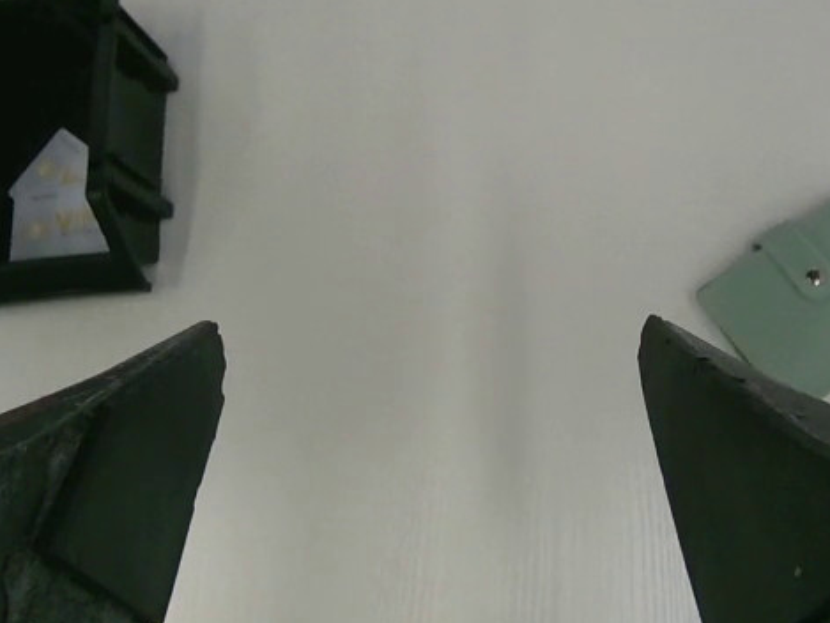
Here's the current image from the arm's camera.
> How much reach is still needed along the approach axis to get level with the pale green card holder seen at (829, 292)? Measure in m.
0.129
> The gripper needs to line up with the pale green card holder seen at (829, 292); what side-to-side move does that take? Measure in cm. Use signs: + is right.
20.1
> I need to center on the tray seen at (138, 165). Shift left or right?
left
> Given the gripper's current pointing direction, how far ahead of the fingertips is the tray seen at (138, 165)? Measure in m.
0.204
